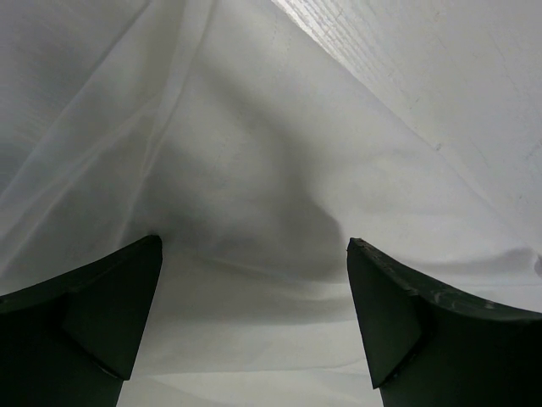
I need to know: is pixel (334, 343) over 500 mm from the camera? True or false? false
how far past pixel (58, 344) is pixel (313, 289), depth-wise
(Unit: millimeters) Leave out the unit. 111
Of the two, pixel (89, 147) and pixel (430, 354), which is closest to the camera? pixel (430, 354)
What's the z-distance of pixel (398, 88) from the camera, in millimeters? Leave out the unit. 146
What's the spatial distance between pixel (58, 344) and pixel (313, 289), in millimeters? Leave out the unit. 136
